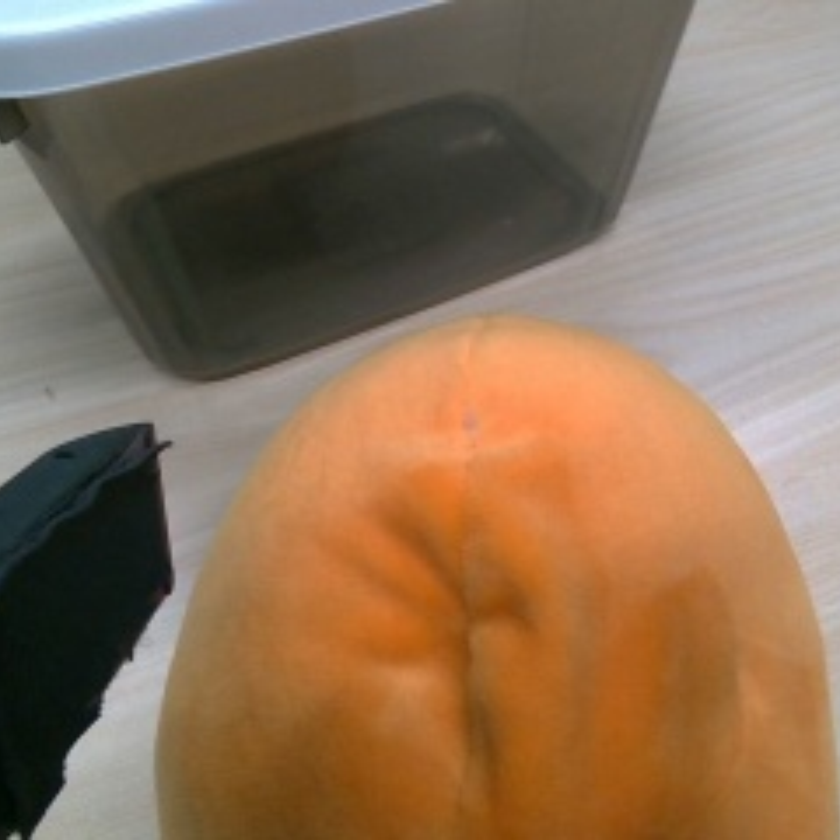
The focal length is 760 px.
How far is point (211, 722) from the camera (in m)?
0.121
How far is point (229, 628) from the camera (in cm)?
12.6
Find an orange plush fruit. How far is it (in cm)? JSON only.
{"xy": [495, 596], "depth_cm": 11.2}
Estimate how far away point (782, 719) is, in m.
0.120
